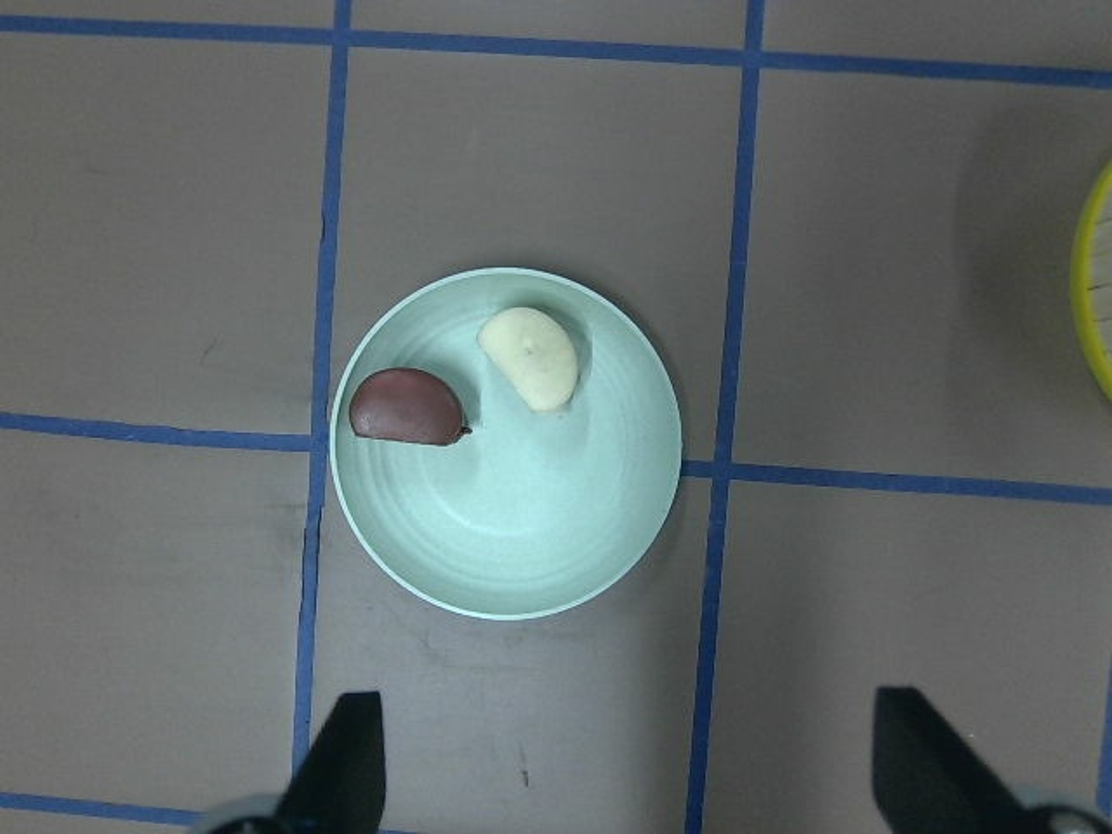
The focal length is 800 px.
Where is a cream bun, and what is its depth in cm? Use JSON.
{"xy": [530, 358], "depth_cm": 44.2}
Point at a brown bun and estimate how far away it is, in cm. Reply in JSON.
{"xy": [409, 407], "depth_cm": 44.6}
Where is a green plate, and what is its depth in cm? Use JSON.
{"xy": [523, 539], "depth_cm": 48.0}
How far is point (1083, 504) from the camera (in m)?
0.470
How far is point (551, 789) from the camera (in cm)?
48.9
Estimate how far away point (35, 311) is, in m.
0.492
